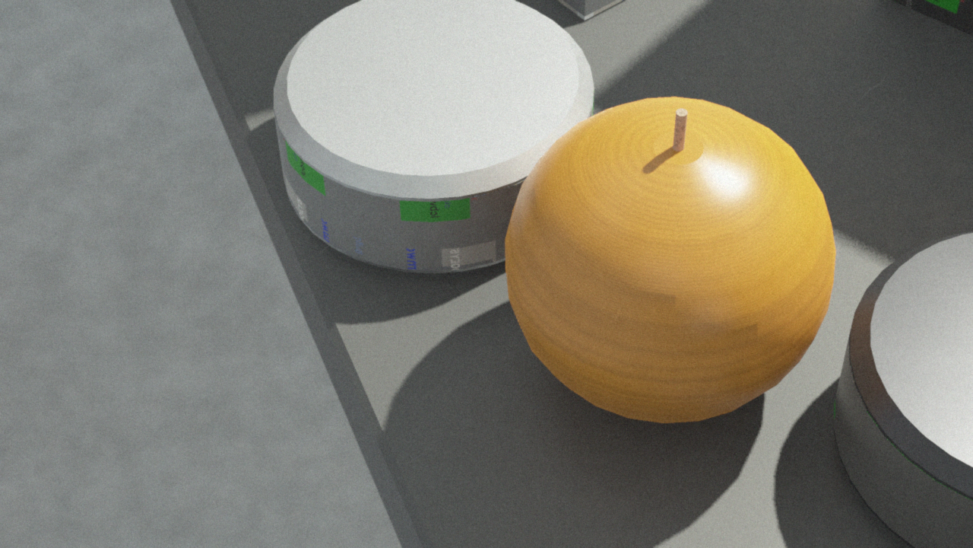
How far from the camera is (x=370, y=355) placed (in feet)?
1.356

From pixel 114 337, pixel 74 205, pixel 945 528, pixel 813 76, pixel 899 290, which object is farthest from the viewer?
pixel 74 205

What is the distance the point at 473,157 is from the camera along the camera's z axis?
1.348 feet

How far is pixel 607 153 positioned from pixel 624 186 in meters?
0.011

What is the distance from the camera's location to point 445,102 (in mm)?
426

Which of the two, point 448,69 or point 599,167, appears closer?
point 599,167

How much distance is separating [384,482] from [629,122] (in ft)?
0.356

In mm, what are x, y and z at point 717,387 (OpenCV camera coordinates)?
(51, 25, 361)

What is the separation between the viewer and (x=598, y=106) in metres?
0.476

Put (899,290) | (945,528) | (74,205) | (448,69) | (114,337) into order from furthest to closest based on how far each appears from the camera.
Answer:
(74,205), (114,337), (448,69), (899,290), (945,528)

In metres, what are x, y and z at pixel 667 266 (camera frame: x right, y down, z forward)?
(0.038, -0.002, 0.348)

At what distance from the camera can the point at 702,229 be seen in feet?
1.145

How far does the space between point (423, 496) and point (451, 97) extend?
10.7 centimetres

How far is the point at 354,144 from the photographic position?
415 millimetres

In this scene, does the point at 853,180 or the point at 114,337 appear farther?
the point at 114,337

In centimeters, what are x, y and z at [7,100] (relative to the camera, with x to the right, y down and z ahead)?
(-55.0, -19.9, 189.0)

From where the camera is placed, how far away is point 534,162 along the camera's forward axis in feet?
1.355

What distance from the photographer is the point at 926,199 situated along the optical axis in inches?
17.64

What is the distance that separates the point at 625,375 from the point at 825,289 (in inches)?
1.98

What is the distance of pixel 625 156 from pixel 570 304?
0.114 ft

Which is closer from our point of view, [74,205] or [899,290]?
[899,290]

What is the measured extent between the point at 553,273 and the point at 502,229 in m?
0.062

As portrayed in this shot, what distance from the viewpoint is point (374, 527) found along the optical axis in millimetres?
1478
